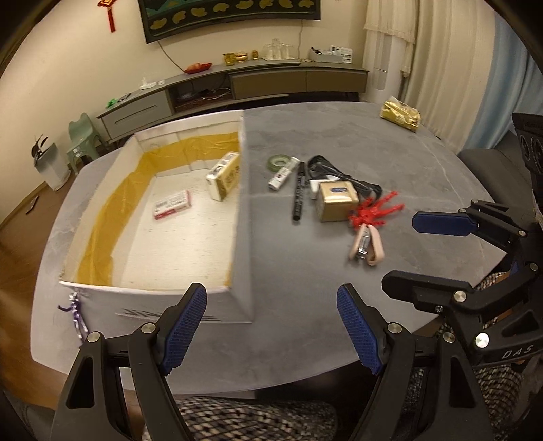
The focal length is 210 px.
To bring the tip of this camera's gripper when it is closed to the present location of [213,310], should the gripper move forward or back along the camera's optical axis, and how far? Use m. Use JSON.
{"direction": "forward", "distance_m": 0.052}

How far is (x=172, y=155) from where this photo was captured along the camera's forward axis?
0.365 meters

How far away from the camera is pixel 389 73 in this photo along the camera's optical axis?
47.60 inches

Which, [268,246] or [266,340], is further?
[268,246]

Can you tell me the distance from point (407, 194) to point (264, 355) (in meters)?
0.376

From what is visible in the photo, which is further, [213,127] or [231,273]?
[213,127]

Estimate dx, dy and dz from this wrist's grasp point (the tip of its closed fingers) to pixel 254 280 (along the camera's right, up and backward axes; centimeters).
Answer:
(-2.3, -3.1, -13.9)

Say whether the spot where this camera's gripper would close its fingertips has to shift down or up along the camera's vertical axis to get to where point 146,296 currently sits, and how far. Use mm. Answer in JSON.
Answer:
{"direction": "down", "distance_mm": 20}

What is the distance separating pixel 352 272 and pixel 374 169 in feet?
0.813

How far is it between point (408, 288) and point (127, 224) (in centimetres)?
39.1

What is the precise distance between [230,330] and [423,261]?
0.301 m

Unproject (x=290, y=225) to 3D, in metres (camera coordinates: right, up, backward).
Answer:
(0.028, 0.007, -0.317)

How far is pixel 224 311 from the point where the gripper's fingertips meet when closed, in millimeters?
84

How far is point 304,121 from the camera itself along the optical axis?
51.3 cm

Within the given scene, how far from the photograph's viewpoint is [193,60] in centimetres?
121.4

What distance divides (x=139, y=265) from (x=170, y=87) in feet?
4.883

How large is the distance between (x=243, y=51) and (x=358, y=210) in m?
1.803

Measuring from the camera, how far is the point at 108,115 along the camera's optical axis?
1076 mm

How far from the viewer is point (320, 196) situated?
301 millimetres

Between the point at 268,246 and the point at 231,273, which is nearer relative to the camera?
the point at 231,273

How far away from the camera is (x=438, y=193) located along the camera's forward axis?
1.140ft

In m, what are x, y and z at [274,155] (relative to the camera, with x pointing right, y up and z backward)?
(0.006, 0.152, -0.408)

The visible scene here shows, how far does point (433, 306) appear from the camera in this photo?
7.4 centimetres

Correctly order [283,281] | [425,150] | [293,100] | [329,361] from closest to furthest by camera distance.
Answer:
[329,361], [283,281], [425,150], [293,100]

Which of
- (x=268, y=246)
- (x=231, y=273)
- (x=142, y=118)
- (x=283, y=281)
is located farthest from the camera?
(x=142, y=118)

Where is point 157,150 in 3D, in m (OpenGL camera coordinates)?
(-0.226, 0.159, -0.348)

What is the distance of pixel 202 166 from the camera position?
0.401 m
